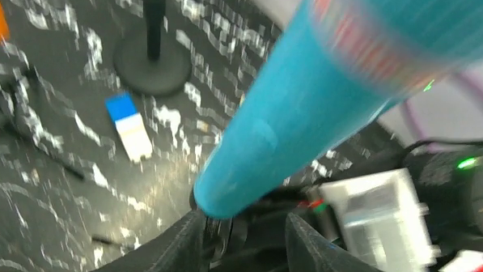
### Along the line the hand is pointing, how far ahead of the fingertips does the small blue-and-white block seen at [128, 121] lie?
The small blue-and-white block seen at [128, 121] is 8.8in ahead.

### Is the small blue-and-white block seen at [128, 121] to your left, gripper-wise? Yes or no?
Yes.

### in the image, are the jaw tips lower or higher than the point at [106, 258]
In the image, the jaw tips appear higher than the point at [106, 258].

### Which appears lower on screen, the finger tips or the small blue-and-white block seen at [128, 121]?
The finger tips are lower in the camera image.

